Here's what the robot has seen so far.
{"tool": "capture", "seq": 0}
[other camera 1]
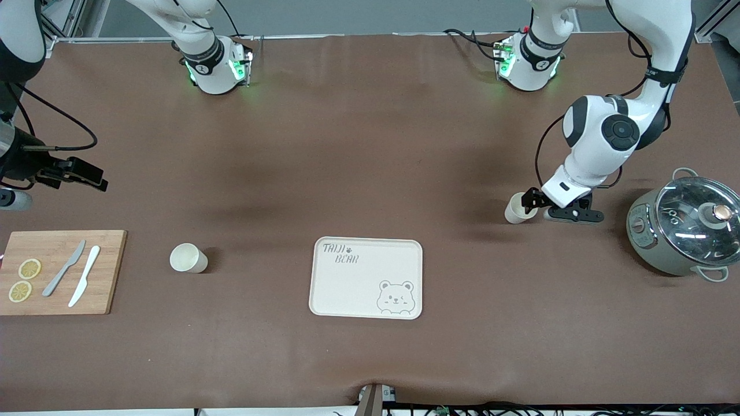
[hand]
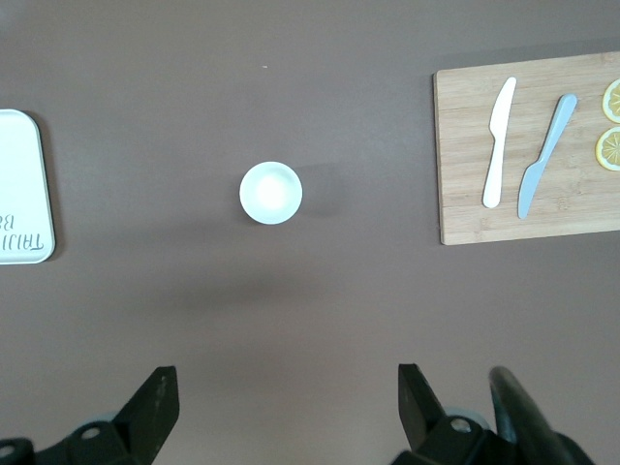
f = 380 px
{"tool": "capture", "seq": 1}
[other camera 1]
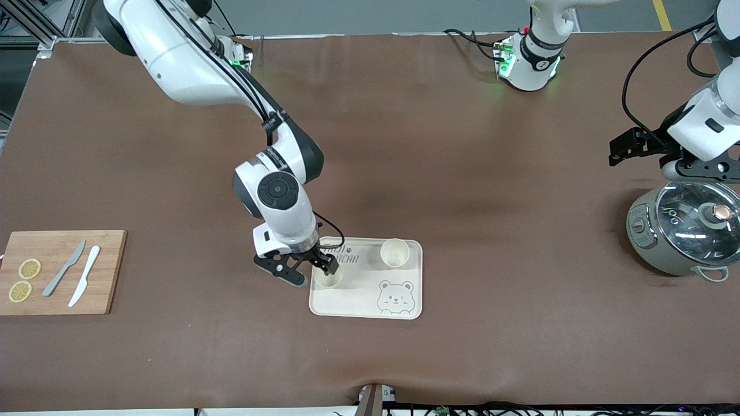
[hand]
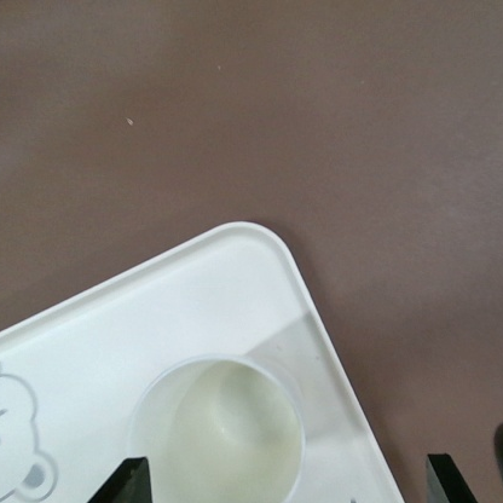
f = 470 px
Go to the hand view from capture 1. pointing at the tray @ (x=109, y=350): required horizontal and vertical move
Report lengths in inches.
Go 4.6 inches left and 0.4 inches up.
